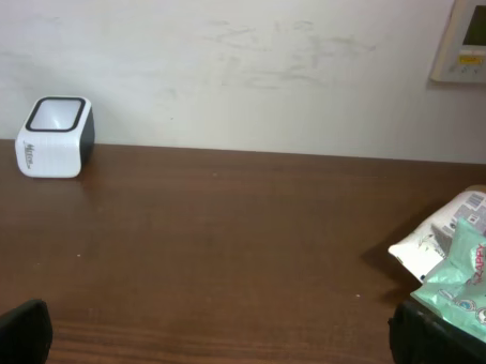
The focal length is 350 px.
Prompt: Fingertips to the teal tissue packet seen at 476,289: how far? Answer in centimeters.
Response: 29.3cm.

